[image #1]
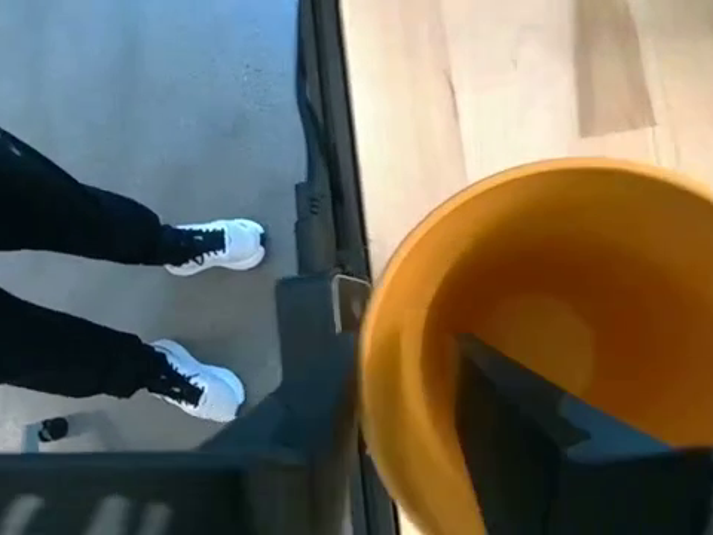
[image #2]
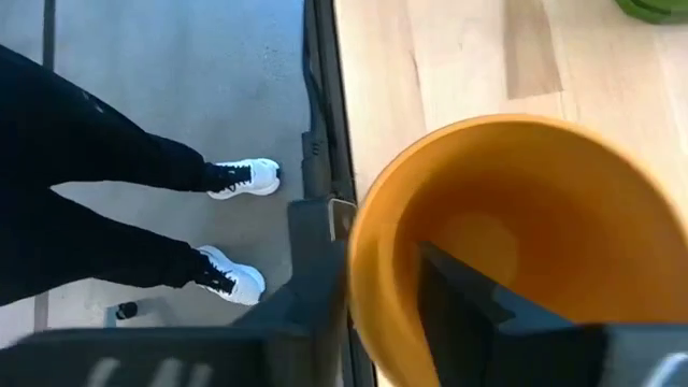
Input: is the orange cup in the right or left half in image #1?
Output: Right
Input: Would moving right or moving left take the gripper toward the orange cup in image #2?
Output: Right
